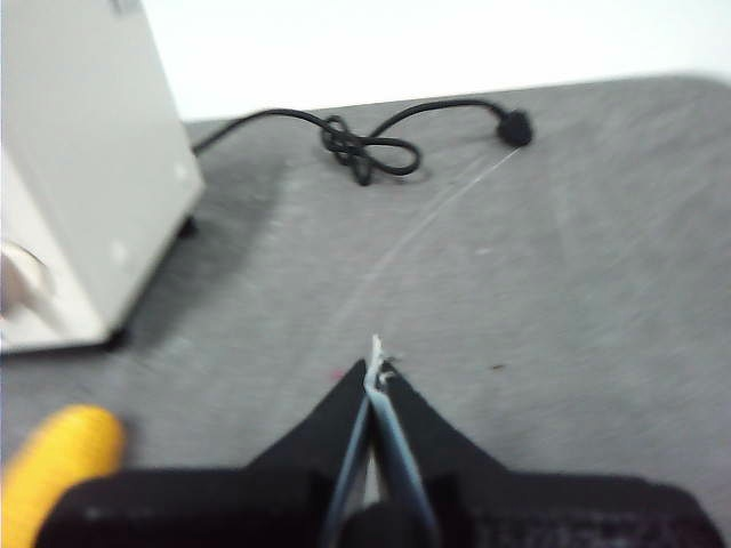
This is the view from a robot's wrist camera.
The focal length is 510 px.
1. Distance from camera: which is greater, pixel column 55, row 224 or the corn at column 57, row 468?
Pixel column 55, row 224
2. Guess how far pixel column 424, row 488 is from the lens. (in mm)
72 millimeters
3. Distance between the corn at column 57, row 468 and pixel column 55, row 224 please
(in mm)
122 millimeters
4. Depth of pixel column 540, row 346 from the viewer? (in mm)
296 millimeters
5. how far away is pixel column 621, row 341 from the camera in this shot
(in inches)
11.5 inches
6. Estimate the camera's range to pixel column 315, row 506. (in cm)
6.1 centimeters
